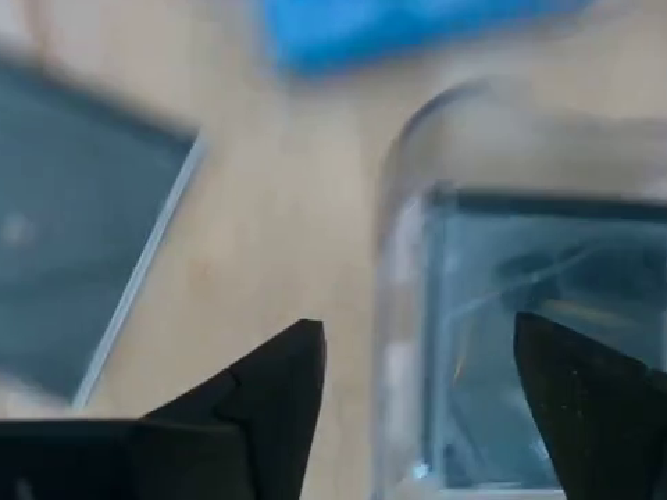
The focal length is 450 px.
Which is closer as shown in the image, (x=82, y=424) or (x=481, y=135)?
(x=82, y=424)

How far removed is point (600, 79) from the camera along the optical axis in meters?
0.24

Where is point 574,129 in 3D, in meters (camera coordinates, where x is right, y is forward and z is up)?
(0.131, 0.235, 0.066)

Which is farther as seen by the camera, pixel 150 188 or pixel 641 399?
pixel 150 188

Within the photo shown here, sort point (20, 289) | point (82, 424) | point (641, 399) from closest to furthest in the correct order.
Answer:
point (82, 424) → point (641, 399) → point (20, 289)

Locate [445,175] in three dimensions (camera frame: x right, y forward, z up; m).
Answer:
(0.059, 0.233, 0.039)

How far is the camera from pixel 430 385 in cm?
22.4

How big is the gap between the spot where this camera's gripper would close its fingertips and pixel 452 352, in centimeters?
12.7

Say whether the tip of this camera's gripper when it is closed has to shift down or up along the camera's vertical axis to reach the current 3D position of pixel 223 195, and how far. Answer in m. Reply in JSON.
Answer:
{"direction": "up", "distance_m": 0.046}

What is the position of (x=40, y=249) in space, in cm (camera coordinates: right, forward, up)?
(-13.8, 22.9, 0.0)

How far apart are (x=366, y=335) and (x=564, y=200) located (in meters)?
0.13

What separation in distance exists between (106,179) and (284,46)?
0.351 feet

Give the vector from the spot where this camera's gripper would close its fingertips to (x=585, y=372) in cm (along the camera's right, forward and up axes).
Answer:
(2.1, -3.4, -0.2)

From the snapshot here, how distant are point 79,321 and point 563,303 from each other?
0.785 ft

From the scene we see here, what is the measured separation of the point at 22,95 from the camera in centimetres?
23.2

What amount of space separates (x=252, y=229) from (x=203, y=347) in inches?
2.45

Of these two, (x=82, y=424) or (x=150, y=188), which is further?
(x=150, y=188)

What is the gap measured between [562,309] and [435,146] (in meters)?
0.11

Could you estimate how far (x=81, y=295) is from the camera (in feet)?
0.75

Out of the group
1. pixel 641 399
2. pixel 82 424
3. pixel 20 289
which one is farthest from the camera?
pixel 20 289

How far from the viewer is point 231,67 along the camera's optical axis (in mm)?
235

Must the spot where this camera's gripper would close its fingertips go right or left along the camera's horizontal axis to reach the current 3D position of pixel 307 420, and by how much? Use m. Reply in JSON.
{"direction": "left", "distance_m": 0.027}

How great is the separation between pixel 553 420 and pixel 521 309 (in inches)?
5.95

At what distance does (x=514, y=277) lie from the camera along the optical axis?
0.23 metres

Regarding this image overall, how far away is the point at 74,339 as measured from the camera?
0.746 ft

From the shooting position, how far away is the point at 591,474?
72 mm

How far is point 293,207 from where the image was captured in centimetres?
23.2
